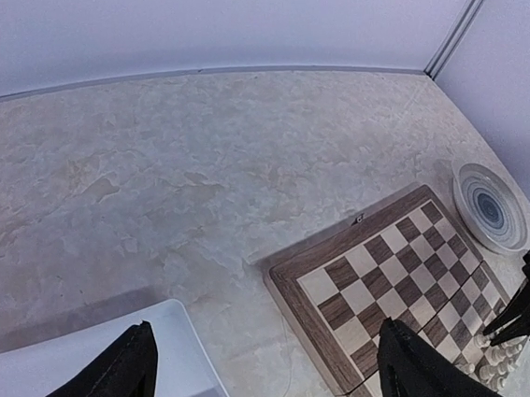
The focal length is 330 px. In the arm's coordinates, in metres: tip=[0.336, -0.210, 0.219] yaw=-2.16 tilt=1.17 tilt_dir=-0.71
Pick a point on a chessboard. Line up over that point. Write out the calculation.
Chessboard: at (407, 264)
Spot straight below the gripper: (203, 384)
Gap right in the image ~ 0.224 m
Gap up in the image ~ 0.124 m
Image right, in the arm's axes = (cos(yaw), sin(yaw)) = (cos(-2.16), sin(-2.16)) = (-0.556, -0.831)
Image up, in the arm's axes = (-sin(yaw), cos(yaw)) = (0.831, -0.556)
Move = gap right * image right + gap up * image up = 0.224 * (-0.556, -0.831) + 0.124 * (0.831, -0.556) = (-0.022, -0.255) m
New position = tip + move = (0.336, -0.210) + (-0.022, -0.255) = (0.314, -0.465) m
Distance to move = sqrt((-0.022)**2 + (-0.255)**2) = 0.256 m
Lined up already (within 0.02 m)? 0.256 >= 0.02, so no
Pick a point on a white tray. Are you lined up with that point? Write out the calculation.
White tray: at (22, 375)
Spot straight below the gripper: (203, 384)
Gap right in the image ~ -0.167 m
Gap up in the image ~ -0.022 m (measured parallel to the ground, though from here the point appears above the landing spot)
Image right, in the arm's axes = (cos(yaw), sin(yaw)) = (cos(-2.16), sin(-2.16)) = (-0.556, -0.831)
Image up, in the arm's axes = (-sin(yaw), cos(yaw)) = (0.831, -0.556)
Move = gap right * image right + gap up * image up = -0.167 * (-0.556, -0.831) + (-0.022) * (0.831, -0.556) = (0.075, 0.151) m
New position = tip + move = (0.336, -0.210) + (0.075, 0.151) = (0.411, -0.059) m
Distance to move = sqrt(0.075**2 + 0.151**2) = 0.169 m
Lined up (within 0.02 m)? 0.169 >= 0.02, so no
